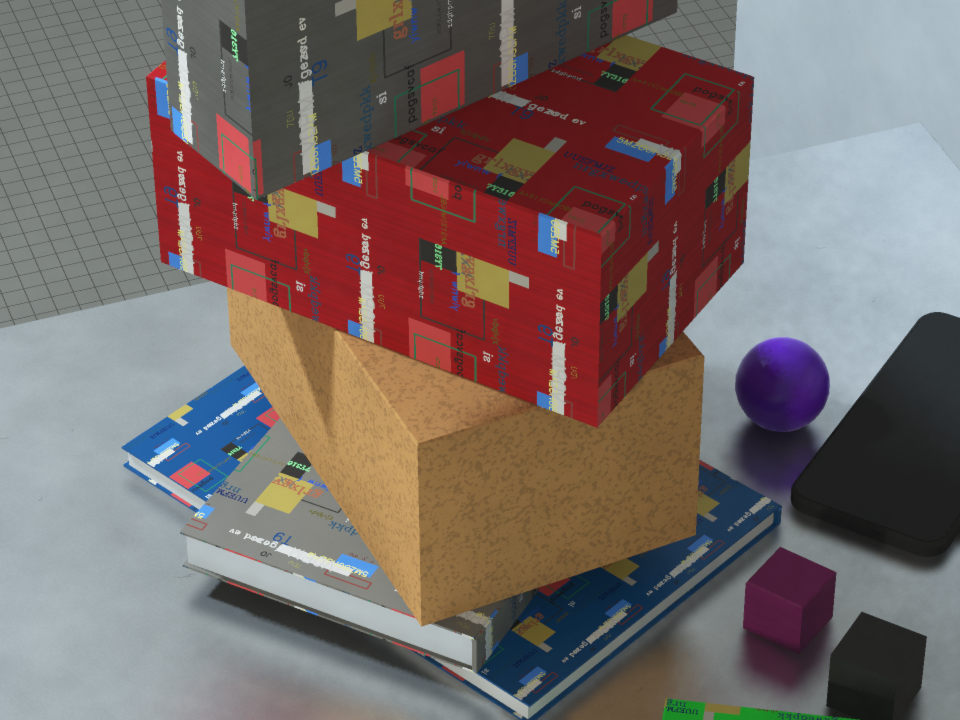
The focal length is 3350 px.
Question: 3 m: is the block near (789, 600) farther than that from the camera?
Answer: no

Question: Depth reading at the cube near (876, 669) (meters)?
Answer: 1.26 m.

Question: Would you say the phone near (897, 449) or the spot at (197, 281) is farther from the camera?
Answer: The spot at (197, 281) is deeper.

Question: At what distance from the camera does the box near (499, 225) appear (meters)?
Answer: 1.19 m or so.

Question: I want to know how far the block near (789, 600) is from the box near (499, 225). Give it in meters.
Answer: It comes to 0.21 m.

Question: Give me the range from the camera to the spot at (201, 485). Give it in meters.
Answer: Depth: 1.37 m.

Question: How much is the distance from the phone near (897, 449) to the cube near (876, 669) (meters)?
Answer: About 0.15 m, straight-line.

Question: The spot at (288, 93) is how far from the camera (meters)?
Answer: 1.17 m from the camera.

